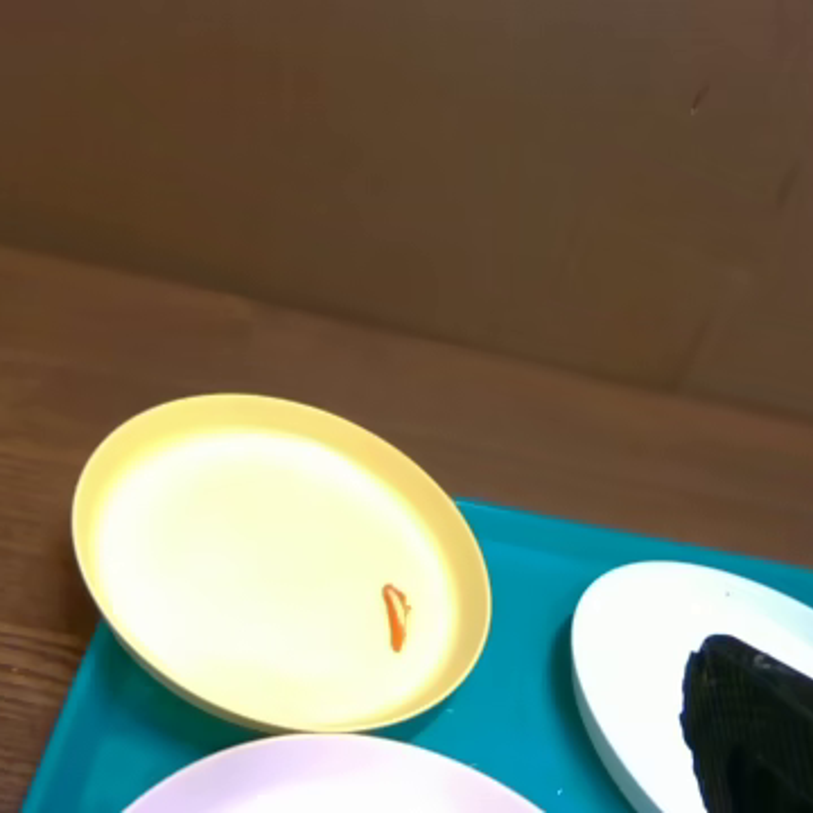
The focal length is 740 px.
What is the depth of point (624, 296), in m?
0.60
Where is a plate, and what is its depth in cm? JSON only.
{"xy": [281, 563], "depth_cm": 33.5}
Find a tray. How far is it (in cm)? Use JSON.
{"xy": [132, 732], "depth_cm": 25.8}
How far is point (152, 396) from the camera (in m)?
0.45
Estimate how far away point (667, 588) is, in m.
0.37
